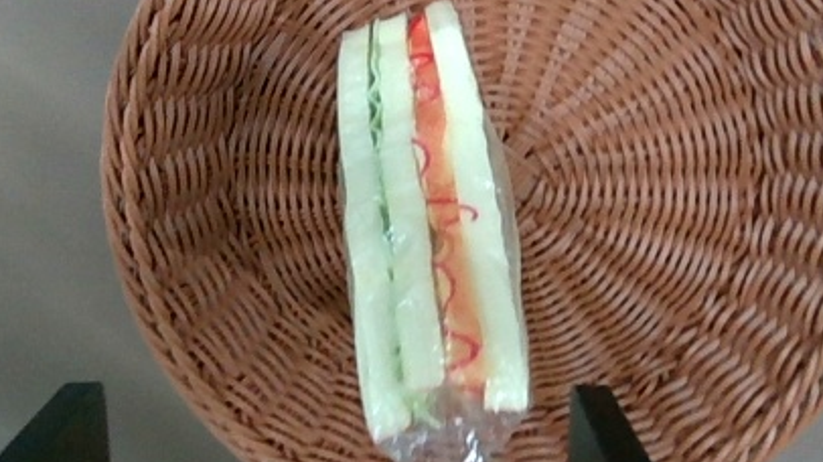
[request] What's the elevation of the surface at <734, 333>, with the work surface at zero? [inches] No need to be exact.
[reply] 1
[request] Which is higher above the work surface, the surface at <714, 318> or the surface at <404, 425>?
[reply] surface at <404, 425>
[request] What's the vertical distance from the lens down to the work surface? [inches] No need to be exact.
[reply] 13
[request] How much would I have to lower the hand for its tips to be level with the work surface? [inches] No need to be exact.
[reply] 7
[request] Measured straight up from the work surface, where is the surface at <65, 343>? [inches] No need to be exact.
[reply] 0
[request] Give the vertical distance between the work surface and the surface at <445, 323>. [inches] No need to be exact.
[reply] 5
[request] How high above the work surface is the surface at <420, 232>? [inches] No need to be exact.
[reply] 4
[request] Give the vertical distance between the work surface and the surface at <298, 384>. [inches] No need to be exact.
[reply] 1
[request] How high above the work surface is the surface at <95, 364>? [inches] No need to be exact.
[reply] 0
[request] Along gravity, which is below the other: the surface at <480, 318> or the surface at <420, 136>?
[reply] surface at <420, 136>
